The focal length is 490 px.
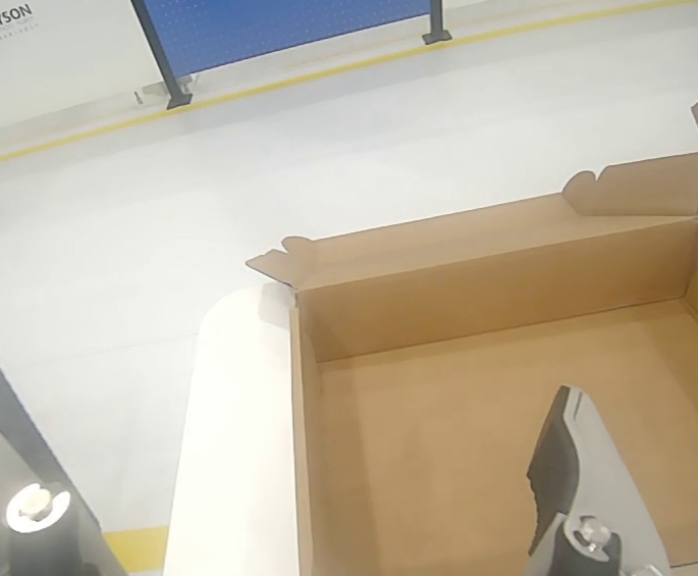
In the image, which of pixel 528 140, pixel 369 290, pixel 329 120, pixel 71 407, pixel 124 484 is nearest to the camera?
pixel 369 290

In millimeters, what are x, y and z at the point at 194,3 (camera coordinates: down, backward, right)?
(-1466, -2684, -805)

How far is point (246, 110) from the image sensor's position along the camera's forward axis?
107.22 inches

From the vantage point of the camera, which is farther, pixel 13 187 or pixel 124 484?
pixel 13 187

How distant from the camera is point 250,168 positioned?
2.258m

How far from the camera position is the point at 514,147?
78.29 inches

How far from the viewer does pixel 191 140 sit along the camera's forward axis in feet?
8.517

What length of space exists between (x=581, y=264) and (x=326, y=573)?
29.3 centimetres

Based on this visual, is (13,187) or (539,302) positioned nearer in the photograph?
(539,302)

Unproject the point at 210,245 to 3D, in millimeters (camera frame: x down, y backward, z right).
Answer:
(-162, -1871, -526)

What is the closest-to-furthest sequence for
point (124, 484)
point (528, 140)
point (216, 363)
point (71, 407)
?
point (216, 363) < point (124, 484) < point (71, 407) < point (528, 140)

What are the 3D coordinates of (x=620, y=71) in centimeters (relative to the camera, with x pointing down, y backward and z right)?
(-92.2, -228.2, 116.3)

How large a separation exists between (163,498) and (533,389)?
3.492 ft

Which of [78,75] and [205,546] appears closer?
[205,546]

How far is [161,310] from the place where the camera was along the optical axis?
1.641 meters

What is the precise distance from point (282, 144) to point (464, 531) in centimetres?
226.5

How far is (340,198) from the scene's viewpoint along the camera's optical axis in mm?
1941

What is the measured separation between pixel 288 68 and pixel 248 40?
273 millimetres

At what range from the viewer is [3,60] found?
2.730 meters

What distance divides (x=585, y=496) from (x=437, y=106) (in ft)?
8.026

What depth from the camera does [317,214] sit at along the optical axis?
188.9cm

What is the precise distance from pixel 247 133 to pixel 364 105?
1.918 ft

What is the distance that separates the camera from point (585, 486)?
0.089 m
